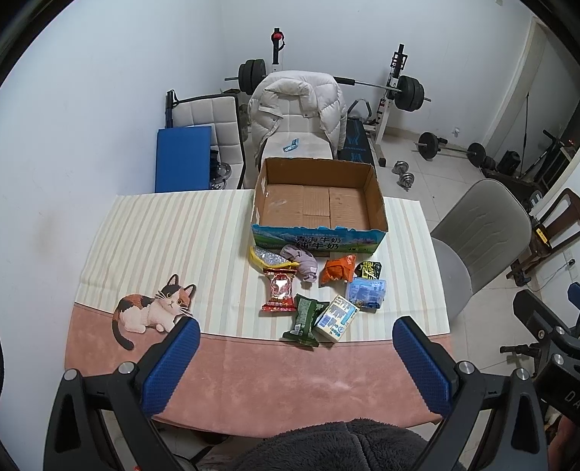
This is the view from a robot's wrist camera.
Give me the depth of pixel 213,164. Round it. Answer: Around 114 centimetres.
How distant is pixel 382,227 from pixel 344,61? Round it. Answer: ~175 centimetres
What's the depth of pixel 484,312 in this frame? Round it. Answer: It's roughly 109 centimetres from the lens.
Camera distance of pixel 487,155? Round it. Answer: About 188 centimetres.
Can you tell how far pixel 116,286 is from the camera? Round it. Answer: Around 52 centimetres.
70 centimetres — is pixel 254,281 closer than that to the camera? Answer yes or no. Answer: yes
